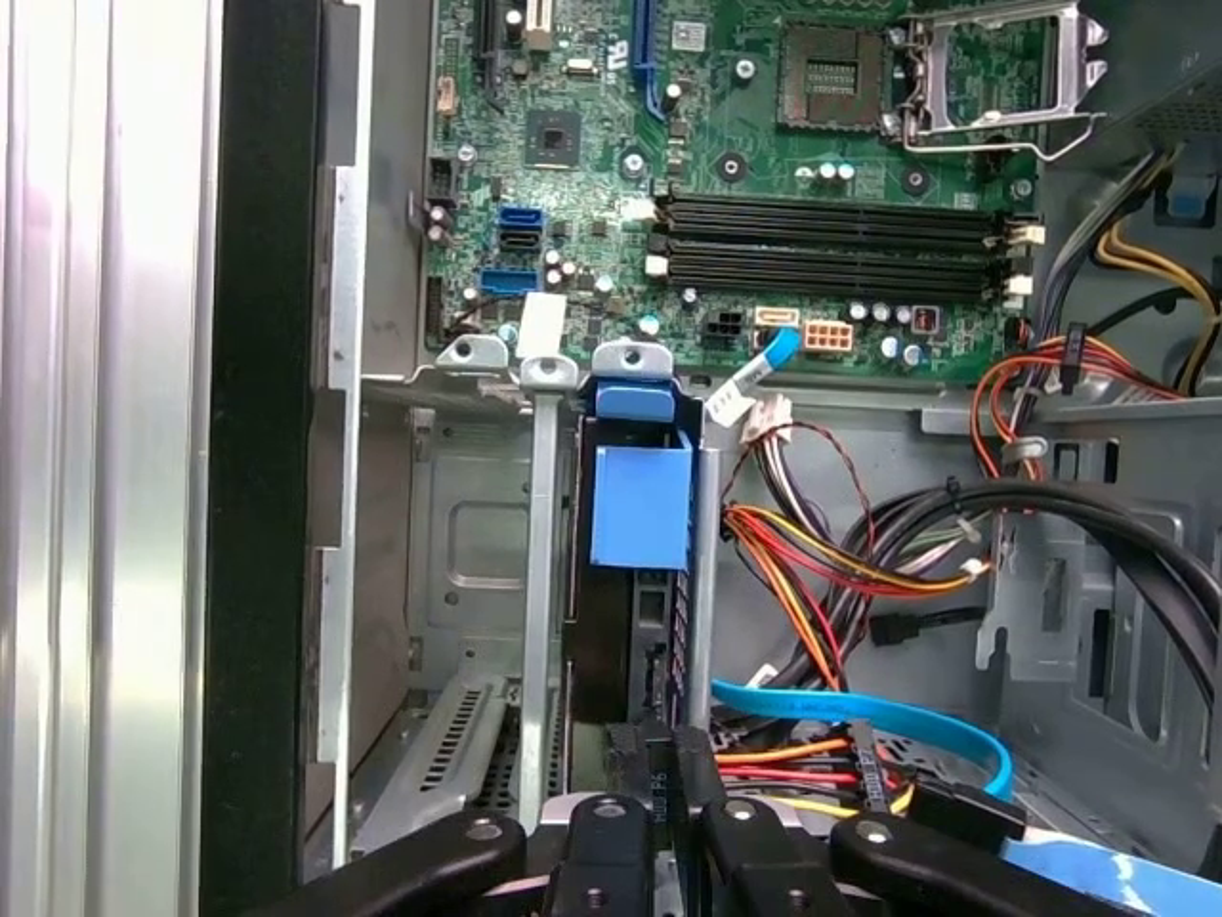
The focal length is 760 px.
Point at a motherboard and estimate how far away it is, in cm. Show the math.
Location: (690, 170)
Endpoints: (428, 168), (1034, 197)
Size in the image = sqrt((1034 - 428)^2 + (197 - 168)^2) = 607 px
Real size: about 24.4 cm
Distance = focal length * real size / size in the image = 760 * 24.4 / 607 = 30.6 cm
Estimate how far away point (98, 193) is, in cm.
31.2
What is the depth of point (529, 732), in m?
0.169
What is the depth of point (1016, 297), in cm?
29.5
